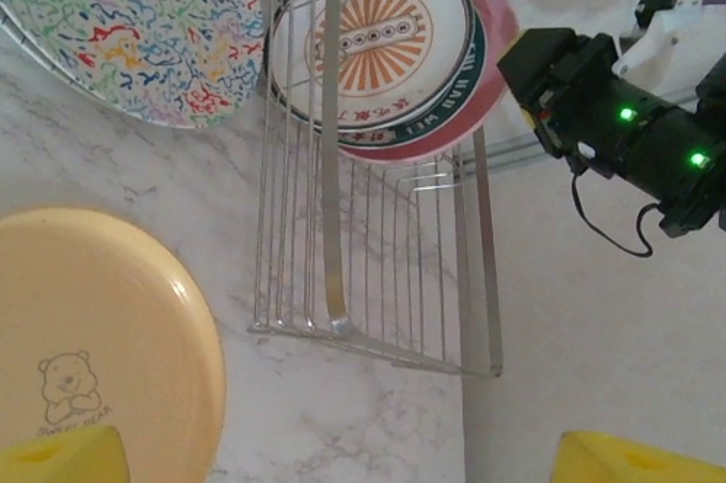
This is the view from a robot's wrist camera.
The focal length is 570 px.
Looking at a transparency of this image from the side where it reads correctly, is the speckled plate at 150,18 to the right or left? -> left
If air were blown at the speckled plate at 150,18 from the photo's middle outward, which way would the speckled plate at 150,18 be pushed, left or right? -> left
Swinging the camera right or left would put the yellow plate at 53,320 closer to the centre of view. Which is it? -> left
